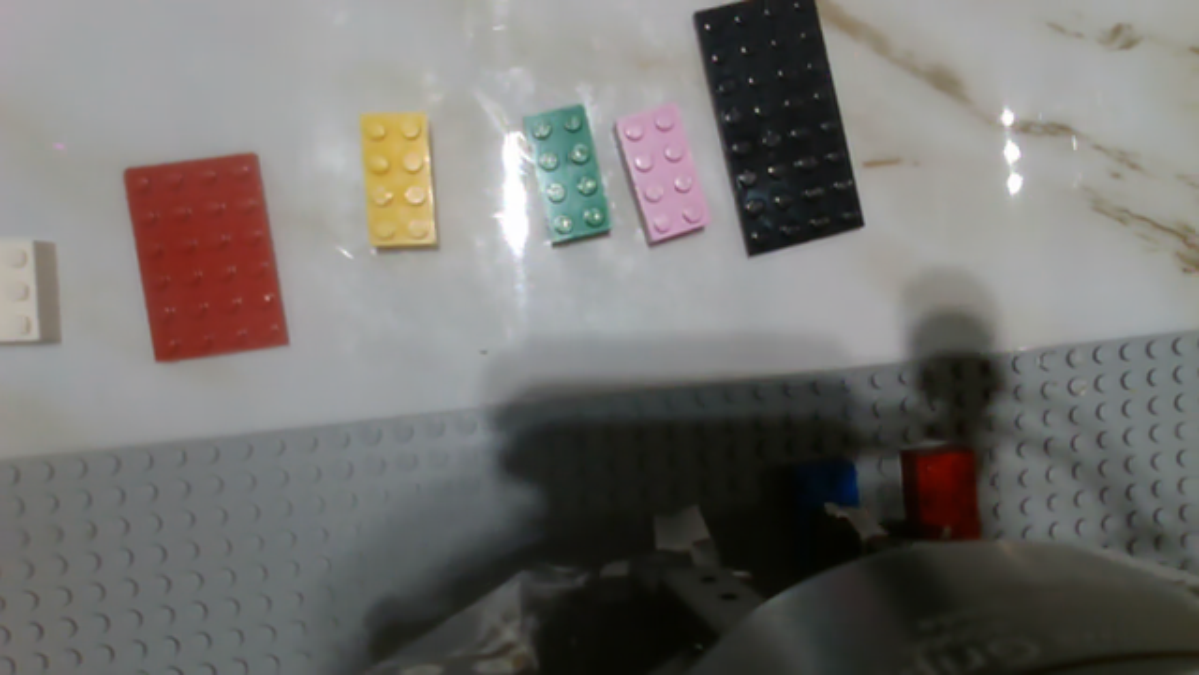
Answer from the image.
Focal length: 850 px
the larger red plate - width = 32mm
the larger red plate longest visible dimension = 48mm
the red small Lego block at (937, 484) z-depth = 225mm
